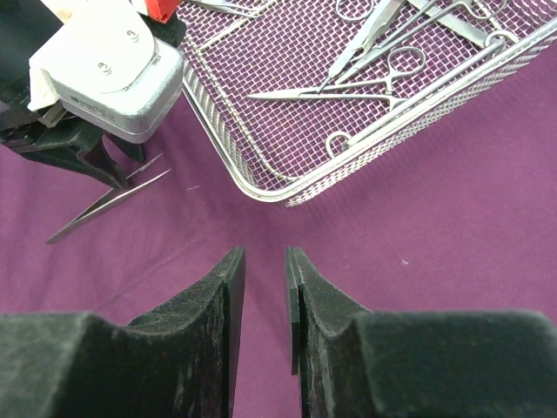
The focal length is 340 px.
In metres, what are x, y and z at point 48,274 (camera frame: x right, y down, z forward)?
(-0.204, 0.057, 0.299)

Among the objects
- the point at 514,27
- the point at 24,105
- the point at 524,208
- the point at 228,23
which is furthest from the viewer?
the point at 228,23

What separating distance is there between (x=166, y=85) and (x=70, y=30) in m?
0.04

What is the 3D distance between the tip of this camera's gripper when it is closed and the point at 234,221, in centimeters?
12.9

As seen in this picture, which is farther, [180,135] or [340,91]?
[180,135]

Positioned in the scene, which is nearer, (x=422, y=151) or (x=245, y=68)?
(x=422, y=151)

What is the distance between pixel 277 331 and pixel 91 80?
0.653 ft

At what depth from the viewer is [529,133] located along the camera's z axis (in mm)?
247

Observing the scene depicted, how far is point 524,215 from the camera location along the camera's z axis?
0.781 feet

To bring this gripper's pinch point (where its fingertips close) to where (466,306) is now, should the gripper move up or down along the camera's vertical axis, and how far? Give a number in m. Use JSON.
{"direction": "down", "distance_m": 0.048}

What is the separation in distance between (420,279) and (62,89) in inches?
9.38

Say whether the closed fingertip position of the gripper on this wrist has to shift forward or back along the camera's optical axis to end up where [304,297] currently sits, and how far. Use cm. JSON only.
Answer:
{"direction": "back", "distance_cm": 5.9}

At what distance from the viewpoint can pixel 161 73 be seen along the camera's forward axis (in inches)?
5.56

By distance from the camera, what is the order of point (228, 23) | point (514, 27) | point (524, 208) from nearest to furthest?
1. point (524, 208)
2. point (514, 27)
3. point (228, 23)

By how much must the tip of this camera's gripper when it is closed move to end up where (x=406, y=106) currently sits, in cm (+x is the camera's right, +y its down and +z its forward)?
(7.9, -7.8, 4.7)

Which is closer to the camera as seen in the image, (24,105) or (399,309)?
(24,105)

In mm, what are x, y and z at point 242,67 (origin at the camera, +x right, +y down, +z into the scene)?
(-33, -123, 295)

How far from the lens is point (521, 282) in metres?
0.23

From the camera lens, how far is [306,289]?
95 mm

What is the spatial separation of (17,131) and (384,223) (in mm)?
248

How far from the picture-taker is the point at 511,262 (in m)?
0.23

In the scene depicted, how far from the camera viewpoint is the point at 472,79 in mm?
192

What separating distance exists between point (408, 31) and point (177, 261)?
26.1 cm

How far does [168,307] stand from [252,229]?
18.8 centimetres

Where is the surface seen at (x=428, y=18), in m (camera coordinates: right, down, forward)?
(0.117, -0.151, 0.268)

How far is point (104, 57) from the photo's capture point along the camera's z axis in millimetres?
134

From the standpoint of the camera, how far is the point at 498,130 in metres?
0.25
